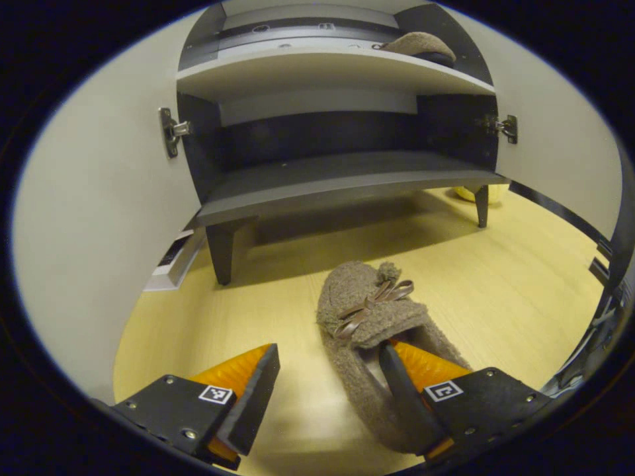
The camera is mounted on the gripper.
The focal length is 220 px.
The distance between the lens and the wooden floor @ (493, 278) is 0.21 m.
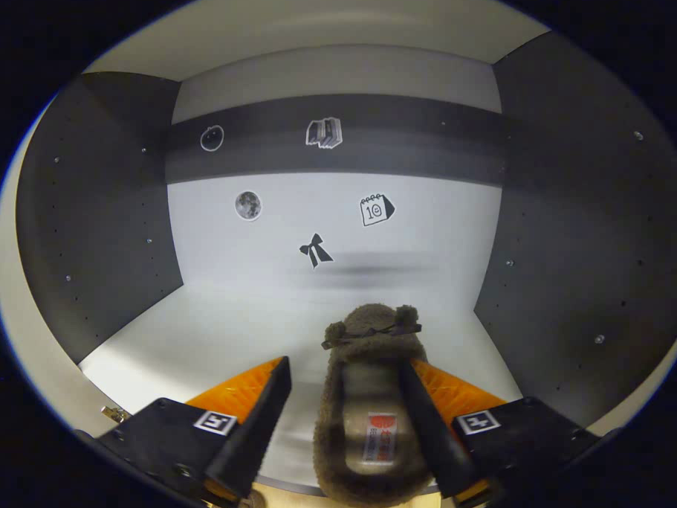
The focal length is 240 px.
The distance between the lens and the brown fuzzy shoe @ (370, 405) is 0.09 m.
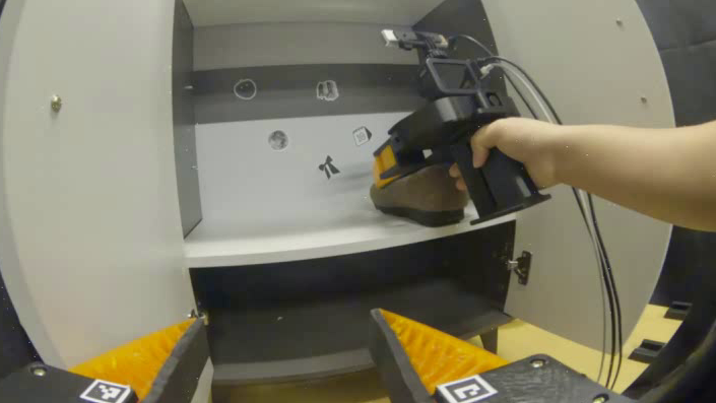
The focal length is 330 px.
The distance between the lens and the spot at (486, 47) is 0.44 m.
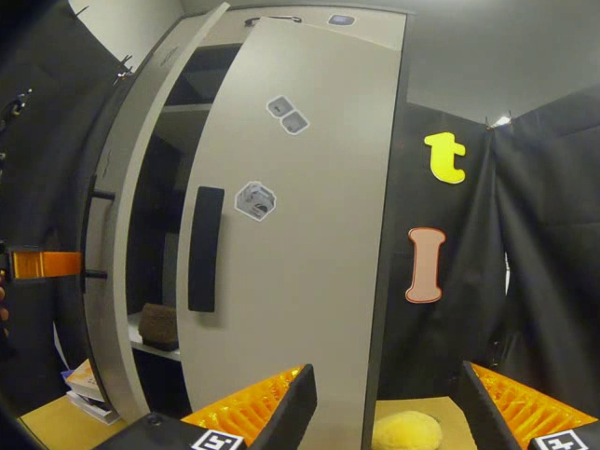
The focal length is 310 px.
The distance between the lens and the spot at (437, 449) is 0.50 m.
